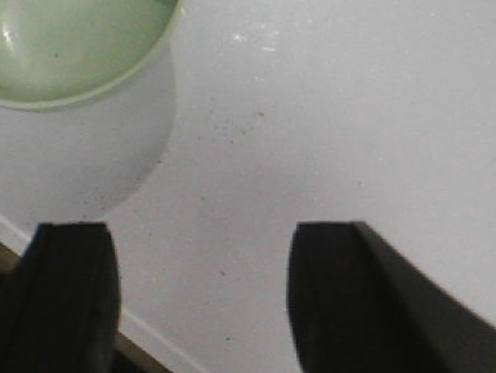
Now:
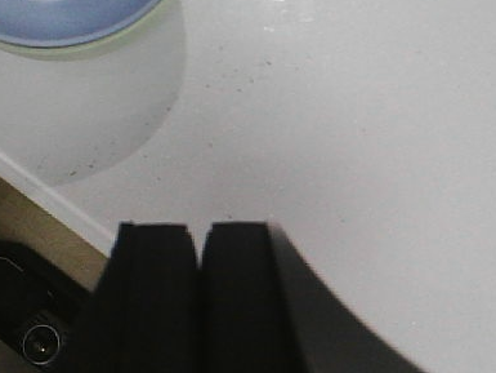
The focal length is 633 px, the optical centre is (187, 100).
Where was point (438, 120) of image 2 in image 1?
[433, 173]
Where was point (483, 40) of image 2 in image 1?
[477, 90]
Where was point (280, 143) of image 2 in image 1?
[272, 197]
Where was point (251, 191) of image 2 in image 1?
[244, 247]
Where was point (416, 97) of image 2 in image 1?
[410, 149]
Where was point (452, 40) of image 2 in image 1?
[445, 90]
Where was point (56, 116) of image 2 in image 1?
[44, 170]
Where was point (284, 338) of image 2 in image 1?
on the gripper
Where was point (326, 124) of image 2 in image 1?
[319, 177]
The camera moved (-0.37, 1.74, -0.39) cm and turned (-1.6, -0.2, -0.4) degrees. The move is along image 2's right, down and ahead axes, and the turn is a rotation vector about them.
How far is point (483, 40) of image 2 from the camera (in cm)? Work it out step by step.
In image 1: (477, 90)
Lens distortion: small
Corrected for the turn = (477, 90) rotated by (1.6, 0.2, 0.4) degrees = (480, 74)
Parallax in y = 74 - 40 = 34 px
Pixels from centre = 74 - 100 = -26 px
Depth = (focal length × move down - pixels from centre × move ahead) / parallax = (633 × 1.74 - (-26) × (-0.39)) / 34 = (1101.42 - 10.14) / 34 = 1091.28 / 34 = 32.1 cm
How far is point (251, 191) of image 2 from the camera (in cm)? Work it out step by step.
In image 1: (244, 247)
Lens distortion: small
Corrected for the turn = (244, 247) rotated by (1.6, 0.2, 0.4) degrees = (245, 229)
Parallax in y = 229 - 191 = 38 px
Pixels from centre = 229 - 100 = 129 px
Depth = (focal length × move down - pixels from centre × move ahead) / parallax = (633 × 1.74 - 129 × (-0.39)) / 38 = (1101.42 - (-50.31)) / 38 = 1151.73 / 38 = 30.3 cm
